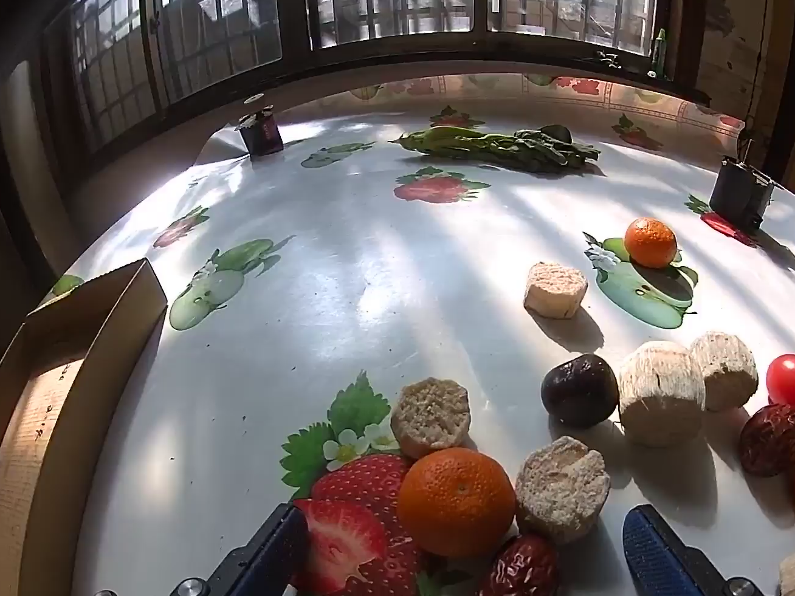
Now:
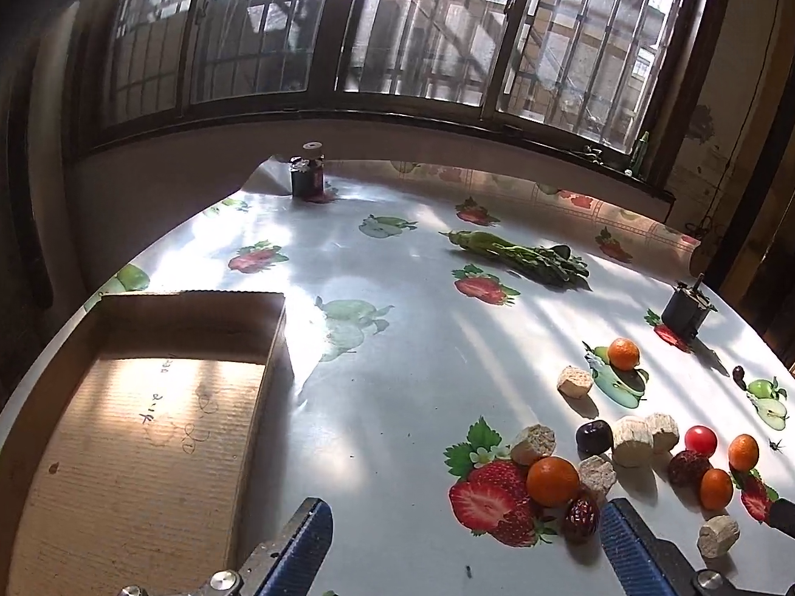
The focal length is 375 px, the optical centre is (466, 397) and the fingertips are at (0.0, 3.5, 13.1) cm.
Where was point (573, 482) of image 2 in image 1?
[490, 507]
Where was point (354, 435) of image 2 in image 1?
[182, 426]
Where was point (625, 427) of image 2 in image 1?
[643, 366]
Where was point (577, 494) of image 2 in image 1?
[507, 534]
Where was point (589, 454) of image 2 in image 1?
[562, 431]
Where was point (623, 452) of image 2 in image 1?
[640, 419]
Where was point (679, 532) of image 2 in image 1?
[750, 569]
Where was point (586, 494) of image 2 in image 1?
[532, 533]
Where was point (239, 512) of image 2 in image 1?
[57, 548]
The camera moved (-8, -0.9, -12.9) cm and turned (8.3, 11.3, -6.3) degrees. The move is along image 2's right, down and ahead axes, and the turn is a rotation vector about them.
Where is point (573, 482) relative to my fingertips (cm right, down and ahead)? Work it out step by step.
Same point in image 1: (490, 507)
Lens distortion: small
Corrected for the turn = (490, 507) rotated by (-8.3, -11.3, 6.3) degrees = (399, 569)
Disparity in x = 399 - 573 = -174 px
Pixels from centre = 399 - 466 = -67 px
Depth = (focal length × move right - pixels from centre × move ahead) / disparity = (375 × (-8) - (-67) × (-12.9)) / (-174) = (-3000 - 864.3) / (-174) = -3864.3 / (-174) = 22.2 cm
Right of the camera ≈ 6.6 cm
Down from the camera ≈ 5.2 cm
From the fingertips = (right, down, depth) - fingertips = (6.6, 5.2, 22.2) - (0.0, 3.5, 13.1) = (6.6, 1.7, 9.1) cm
Between the fingers? no
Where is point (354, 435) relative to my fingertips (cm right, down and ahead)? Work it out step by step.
Same point in image 1: (182, 426)
Lens distortion: too large to triangulate
Depth ≈ 23.0 cm
Right of the camera ≈ -7.2 cm
Down from the camera ≈ 2.4 cm
From the fingertips = (right, down, depth) - fingertips = (-7.2, 2.4, 23.0) - (0.0, 3.5, 13.1) = (-7.2, -1.1, 9.9) cm
Between the fingers? no
